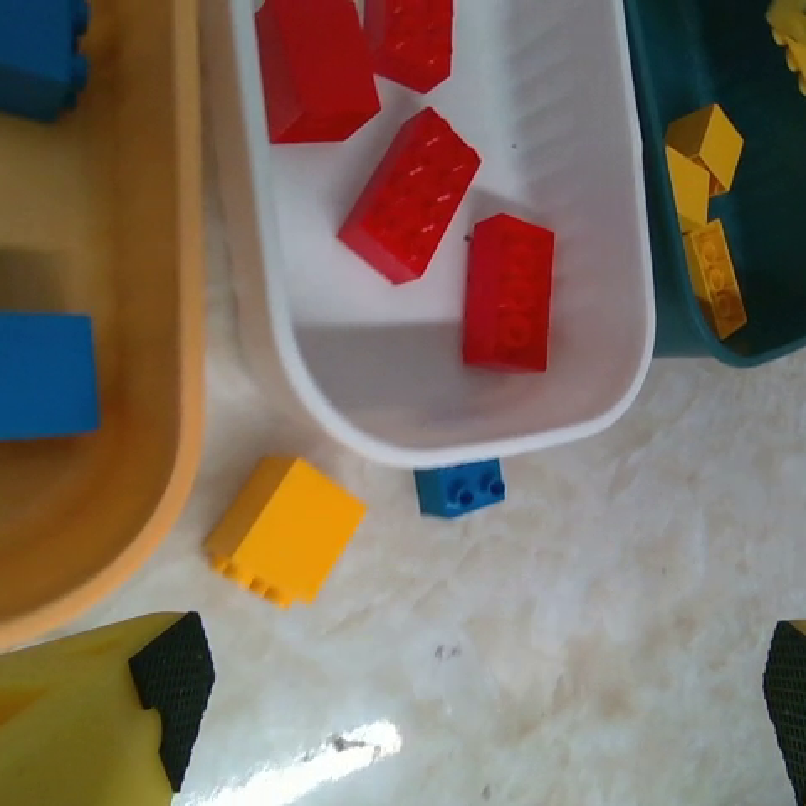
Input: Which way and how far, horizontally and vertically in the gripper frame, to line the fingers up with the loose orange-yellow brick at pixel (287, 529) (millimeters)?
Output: left: 64, down: 56
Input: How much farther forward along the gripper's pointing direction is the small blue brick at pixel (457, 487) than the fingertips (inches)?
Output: 6
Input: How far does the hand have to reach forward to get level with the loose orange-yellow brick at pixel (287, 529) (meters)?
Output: 0.10
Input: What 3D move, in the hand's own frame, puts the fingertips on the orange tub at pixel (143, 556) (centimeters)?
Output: left: 8, down: 3, forward: 5
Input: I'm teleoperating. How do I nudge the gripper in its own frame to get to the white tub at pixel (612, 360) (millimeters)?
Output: right: 52, down: 31, forward: 187
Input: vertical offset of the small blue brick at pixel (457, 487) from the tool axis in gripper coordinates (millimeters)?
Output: down: 72
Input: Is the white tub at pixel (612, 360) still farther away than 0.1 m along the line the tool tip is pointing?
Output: Yes
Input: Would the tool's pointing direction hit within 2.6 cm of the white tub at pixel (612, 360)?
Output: No
